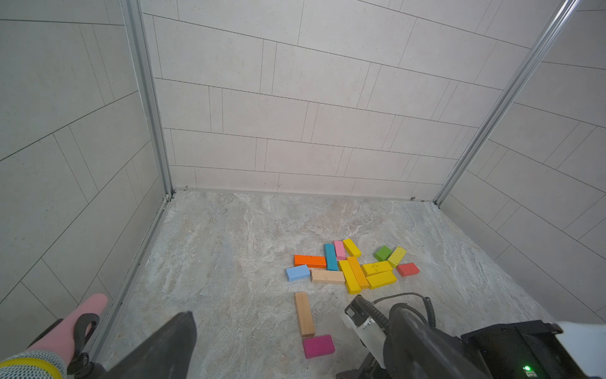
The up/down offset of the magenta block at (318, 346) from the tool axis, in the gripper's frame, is 34 cm down.
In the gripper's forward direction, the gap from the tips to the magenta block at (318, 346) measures 19 cm.
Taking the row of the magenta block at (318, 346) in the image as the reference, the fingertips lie above it.
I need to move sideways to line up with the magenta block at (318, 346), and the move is 5 cm to the right.
